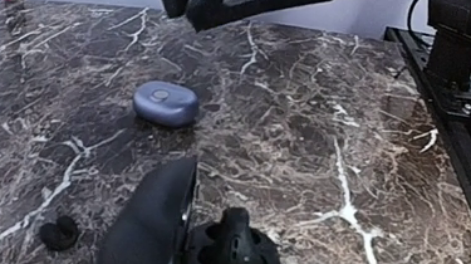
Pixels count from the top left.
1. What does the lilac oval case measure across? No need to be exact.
61 millimetres
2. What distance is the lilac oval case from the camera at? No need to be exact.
387 millimetres
